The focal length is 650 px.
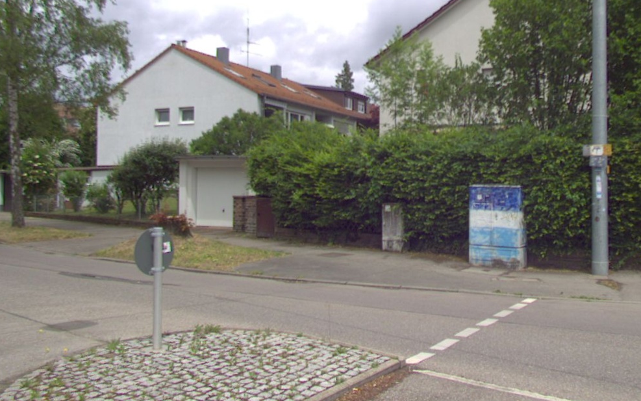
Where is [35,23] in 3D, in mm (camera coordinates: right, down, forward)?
(-9144, -5586, 21664)

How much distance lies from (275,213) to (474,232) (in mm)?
7029

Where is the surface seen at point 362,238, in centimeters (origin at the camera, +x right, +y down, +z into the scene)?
(107, 92, 1639)

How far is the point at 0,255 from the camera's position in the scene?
1736 cm

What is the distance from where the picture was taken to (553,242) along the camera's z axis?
509 inches

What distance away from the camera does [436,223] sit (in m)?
14.3

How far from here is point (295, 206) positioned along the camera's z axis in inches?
692

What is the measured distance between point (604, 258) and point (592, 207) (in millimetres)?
986

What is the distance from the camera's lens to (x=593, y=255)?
12.4 m

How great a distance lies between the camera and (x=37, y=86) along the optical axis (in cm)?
2134

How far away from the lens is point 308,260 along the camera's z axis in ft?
46.6

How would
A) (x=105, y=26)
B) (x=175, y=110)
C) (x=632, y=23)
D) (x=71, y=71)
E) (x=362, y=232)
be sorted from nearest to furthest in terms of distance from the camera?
(x=632, y=23), (x=362, y=232), (x=105, y=26), (x=71, y=71), (x=175, y=110)

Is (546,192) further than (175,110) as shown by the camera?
No

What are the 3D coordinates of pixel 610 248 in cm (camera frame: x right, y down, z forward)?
(563, 91, 1214)

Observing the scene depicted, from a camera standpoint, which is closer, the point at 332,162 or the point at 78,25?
the point at 332,162

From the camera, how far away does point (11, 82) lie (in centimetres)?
2190

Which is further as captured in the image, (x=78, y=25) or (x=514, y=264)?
(x=78, y=25)

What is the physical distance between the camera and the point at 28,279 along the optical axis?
40.2 ft

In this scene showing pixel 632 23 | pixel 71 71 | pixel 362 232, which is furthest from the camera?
pixel 71 71

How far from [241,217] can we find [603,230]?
12.7 m

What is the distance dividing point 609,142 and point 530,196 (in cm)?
187

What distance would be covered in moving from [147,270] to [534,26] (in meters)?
10.1

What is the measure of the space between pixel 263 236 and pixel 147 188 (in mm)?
8186
